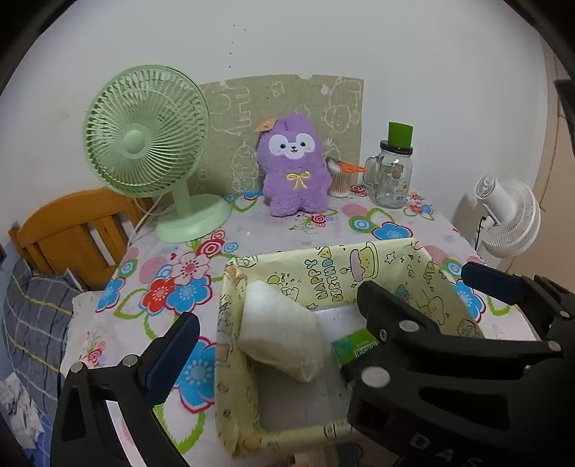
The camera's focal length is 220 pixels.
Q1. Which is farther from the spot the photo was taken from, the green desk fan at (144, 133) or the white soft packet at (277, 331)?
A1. the green desk fan

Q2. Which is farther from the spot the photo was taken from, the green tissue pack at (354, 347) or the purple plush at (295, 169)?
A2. the purple plush

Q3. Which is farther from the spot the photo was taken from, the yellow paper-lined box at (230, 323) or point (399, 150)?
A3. point (399, 150)

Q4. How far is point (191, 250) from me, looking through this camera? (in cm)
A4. 37cm

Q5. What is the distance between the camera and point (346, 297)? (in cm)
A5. 24cm

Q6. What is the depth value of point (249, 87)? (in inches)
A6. 15in

